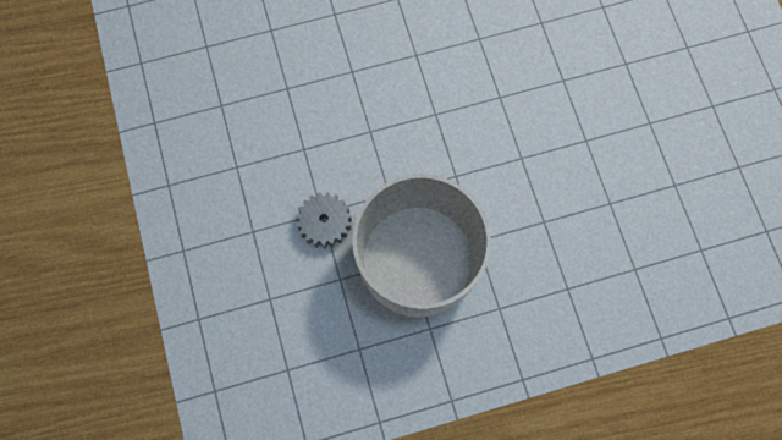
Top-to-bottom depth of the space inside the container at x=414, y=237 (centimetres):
5
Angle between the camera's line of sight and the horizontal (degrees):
74
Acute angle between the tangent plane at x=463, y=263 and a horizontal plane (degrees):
0
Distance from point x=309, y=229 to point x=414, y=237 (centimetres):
7
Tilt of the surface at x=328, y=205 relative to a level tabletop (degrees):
0
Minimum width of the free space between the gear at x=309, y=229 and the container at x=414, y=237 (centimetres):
1
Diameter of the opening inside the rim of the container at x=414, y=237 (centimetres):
7
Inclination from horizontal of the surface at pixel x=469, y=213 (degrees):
87
